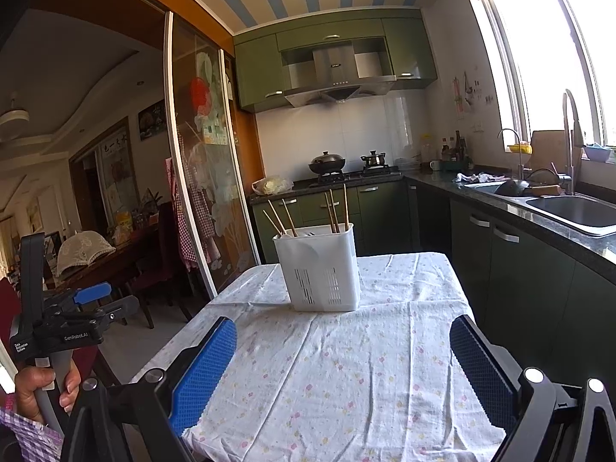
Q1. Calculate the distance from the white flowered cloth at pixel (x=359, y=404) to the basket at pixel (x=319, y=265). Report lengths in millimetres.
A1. Approximately 251 mm.

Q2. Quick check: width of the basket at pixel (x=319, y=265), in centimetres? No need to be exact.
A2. roughly 14 cm

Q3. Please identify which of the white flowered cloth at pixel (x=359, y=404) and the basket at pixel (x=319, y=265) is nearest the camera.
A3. Closer: the white flowered cloth

